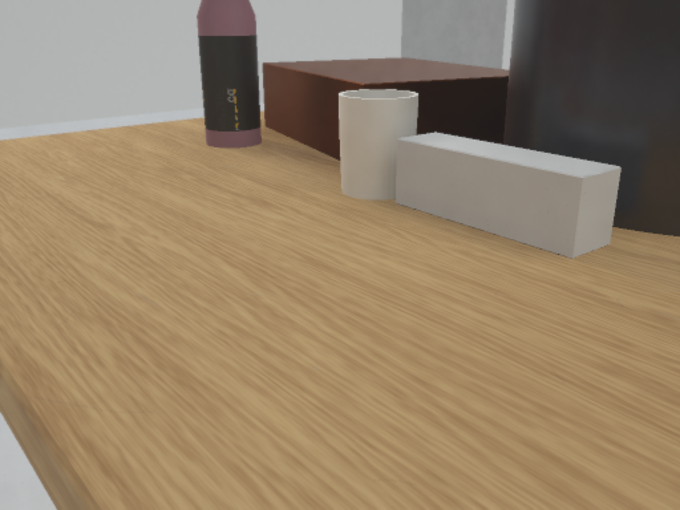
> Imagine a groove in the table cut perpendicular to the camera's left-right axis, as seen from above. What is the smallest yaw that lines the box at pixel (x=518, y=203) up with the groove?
38 degrees
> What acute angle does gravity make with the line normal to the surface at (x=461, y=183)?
90 degrees
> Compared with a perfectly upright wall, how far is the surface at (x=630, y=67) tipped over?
0 degrees
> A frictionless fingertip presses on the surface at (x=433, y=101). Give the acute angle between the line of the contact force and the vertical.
90 degrees
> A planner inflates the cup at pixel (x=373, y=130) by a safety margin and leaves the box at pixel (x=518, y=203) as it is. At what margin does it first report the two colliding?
0.7 cm
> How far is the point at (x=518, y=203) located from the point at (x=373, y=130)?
11.2 cm
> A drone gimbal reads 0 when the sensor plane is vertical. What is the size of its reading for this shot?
21 degrees
